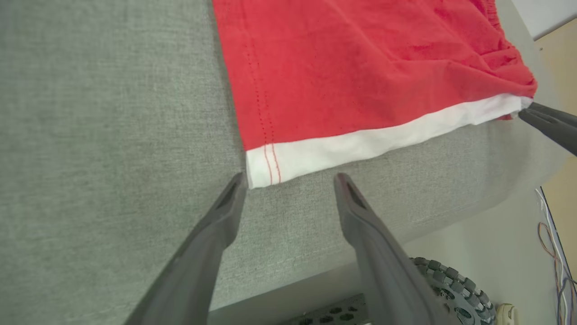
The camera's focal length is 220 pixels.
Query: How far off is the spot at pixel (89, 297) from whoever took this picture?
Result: 9.1 cm.
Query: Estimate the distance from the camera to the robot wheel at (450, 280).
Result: I'd estimate 37.2 cm.
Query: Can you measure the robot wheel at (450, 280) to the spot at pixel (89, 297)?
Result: Close to 49.0 cm.
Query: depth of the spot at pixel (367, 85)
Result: About 13.2 cm.
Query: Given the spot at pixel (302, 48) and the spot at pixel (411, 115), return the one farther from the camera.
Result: The spot at pixel (411, 115), I'd say.
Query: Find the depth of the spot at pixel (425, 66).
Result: Somewhere near 14.9 cm.
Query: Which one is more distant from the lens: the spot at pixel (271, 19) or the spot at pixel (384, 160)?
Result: The spot at pixel (384, 160) is more distant.
